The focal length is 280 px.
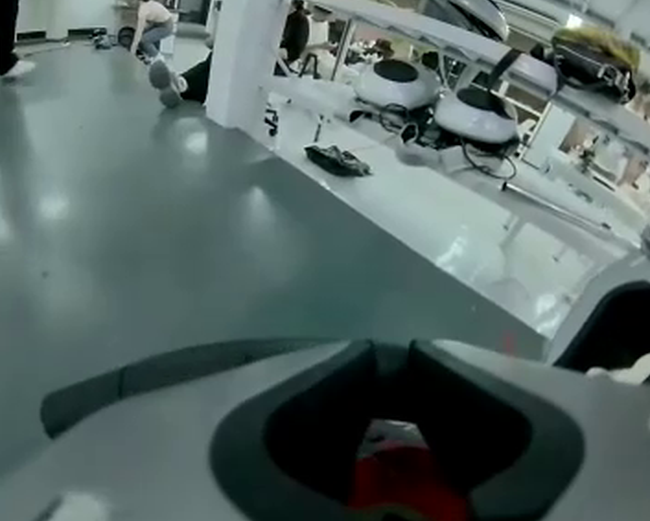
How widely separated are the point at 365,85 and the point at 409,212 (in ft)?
2.382

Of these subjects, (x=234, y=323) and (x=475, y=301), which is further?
(x=475, y=301)

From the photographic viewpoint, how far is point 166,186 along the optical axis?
940 millimetres

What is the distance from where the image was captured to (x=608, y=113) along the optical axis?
41.7 centimetres

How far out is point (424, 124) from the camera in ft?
2.786

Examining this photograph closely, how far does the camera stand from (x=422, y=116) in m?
0.881

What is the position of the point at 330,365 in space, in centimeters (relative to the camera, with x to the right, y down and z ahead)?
(0.1, 3.7, 9.9)

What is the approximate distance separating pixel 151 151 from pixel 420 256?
3.858 feet

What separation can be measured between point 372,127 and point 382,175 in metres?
0.787

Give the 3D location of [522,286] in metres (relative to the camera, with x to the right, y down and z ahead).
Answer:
(0.952, 0.165, 1.166)

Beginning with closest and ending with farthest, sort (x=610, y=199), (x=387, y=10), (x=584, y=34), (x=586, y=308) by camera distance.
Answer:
(x=586, y=308) < (x=584, y=34) < (x=387, y=10) < (x=610, y=199)

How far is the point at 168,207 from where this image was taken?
2.871 ft

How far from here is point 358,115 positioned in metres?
0.921

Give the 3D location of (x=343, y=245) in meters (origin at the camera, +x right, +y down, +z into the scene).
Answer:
(0.059, -0.047, 0.918)

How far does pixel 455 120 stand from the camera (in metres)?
0.740

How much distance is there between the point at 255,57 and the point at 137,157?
0.696 meters

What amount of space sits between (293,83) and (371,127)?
21.74 inches

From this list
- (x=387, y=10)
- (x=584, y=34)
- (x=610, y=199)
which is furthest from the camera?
(x=610, y=199)

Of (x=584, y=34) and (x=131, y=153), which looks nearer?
(x=584, y=34)

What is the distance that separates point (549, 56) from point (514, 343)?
871 mm

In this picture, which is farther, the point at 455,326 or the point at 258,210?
the point at 258,210

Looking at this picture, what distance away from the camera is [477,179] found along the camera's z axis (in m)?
0.743

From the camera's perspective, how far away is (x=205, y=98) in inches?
59.47
